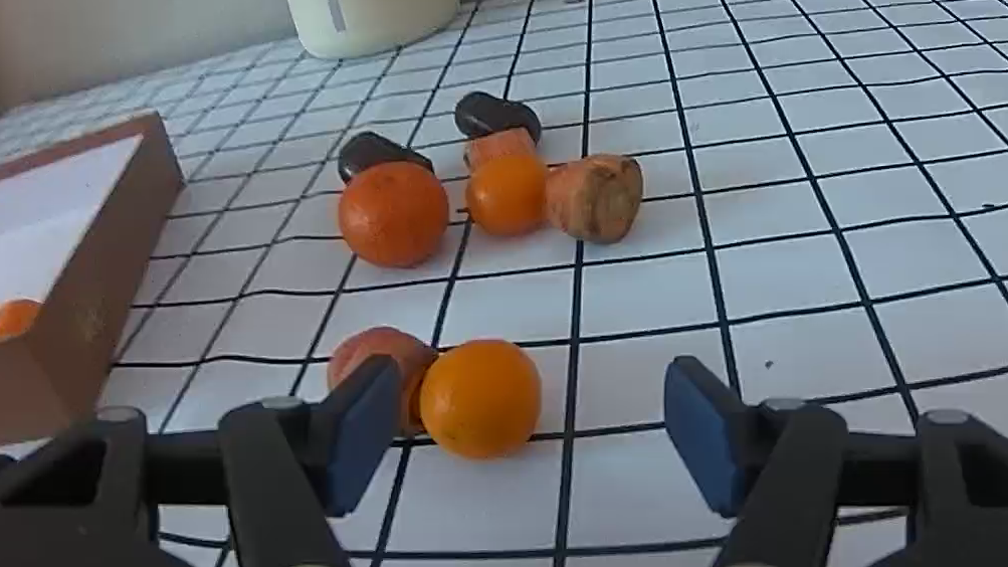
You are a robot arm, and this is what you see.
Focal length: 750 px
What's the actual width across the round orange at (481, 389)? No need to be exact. 32 millimetres.
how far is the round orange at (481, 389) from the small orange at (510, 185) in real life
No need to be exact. 111 millimetres.
